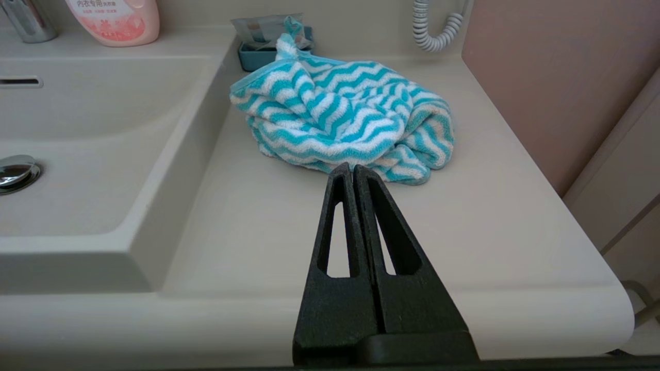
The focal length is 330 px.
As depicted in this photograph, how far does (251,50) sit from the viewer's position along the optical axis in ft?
1.61

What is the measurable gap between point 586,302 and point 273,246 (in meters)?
0.26

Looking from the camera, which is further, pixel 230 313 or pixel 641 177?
pixel 641 177

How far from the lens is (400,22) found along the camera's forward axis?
1.636 ft

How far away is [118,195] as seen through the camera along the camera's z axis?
39.9 cm

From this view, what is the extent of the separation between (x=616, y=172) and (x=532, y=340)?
1.799ft

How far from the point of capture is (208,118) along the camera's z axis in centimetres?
38.8

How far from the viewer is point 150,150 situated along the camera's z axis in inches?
17.92

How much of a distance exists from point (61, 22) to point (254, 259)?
49.8cm

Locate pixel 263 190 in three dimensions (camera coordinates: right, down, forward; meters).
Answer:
(-0.074, 0.002, 0.359)

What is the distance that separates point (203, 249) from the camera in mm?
311

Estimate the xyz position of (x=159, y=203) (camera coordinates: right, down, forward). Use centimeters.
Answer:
(-15.0, 1.3, 28.6)

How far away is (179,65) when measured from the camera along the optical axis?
443 millimetres

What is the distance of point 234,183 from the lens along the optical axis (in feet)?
1.20

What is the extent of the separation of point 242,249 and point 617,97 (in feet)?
2.36

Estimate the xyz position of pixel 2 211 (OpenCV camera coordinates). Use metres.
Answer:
(-0.400, 0.027, 0.399)

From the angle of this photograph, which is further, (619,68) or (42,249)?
(619,68)

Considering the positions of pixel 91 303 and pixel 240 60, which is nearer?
pixel 91 303

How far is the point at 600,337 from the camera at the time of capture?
0.843 ft

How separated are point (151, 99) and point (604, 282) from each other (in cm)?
55.5

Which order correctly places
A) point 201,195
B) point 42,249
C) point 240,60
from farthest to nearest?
point 240,60 → point 201,195 → point 42,249

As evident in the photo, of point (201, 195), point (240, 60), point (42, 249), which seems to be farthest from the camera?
point (240, 60)

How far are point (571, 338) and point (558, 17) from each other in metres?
0.49
